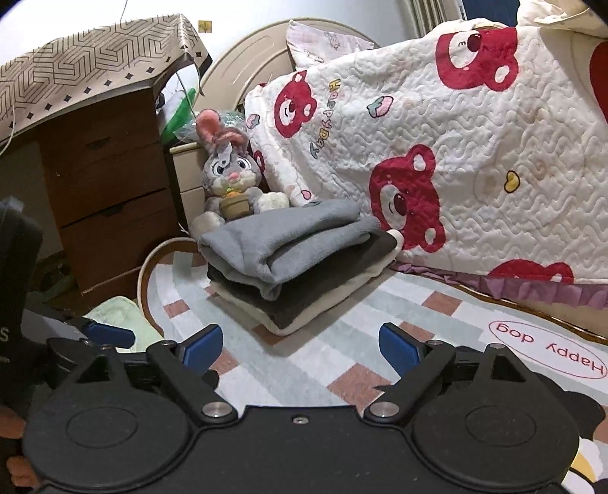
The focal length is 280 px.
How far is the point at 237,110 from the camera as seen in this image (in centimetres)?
119.1

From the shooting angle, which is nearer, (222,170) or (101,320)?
(101,320)

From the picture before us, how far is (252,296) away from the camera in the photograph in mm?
477

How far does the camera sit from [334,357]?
43.6 centimetres

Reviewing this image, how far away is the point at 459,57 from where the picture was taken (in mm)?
392

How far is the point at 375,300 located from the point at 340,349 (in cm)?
15.6

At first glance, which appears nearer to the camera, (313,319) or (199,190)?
(313,319)

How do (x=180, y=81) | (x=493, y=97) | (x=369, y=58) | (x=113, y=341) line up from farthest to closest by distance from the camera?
1. (x=180, y=81)
2. (x=369, y=58)
3. (x=493, y=97)
4. (x=113, y=341)

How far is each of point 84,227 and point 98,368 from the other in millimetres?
713

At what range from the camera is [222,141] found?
0.83 meters

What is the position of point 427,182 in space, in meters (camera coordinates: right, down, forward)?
(0.270, -0.174, 0.543)

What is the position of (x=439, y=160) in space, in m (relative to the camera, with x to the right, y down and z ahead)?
(0.283, -0.212, 0.503)

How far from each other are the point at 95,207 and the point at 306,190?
62.5 centimetres

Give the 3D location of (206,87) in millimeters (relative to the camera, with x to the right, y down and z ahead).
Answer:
(-437, -827, 1086)

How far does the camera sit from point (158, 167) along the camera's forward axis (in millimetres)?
659

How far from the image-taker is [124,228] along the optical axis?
647 millimetres

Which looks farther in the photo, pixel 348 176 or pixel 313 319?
pixel 348 176

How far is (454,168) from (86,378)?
599 millimetres

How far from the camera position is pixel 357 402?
13.74 inches

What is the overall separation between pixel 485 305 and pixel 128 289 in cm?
88.0

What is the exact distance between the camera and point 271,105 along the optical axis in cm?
92.9

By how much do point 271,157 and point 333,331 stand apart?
25.82 inches

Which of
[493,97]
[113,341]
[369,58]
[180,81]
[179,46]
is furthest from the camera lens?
[180,81]
